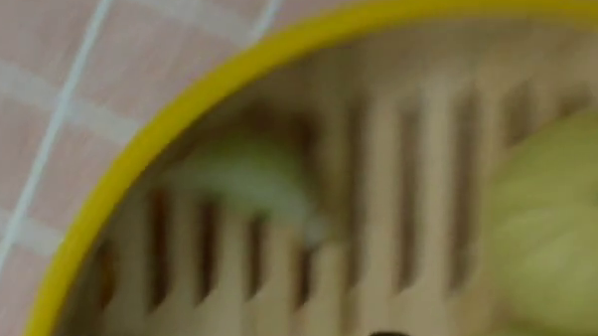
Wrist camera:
depth to the surface at (491, 322) - 25.7 centimeters
camera depth of the surface at (232, 126) - 25.4 centimeters
depth to the surface at (311, 69) - 25.7 centimeters
depth reading for the surface at (541, 313) - 24.1 centimeters
the surface at (144, 275) camera range - 25.7 centimeters
range to the surface at (507, 318) - 25.6 centimeters
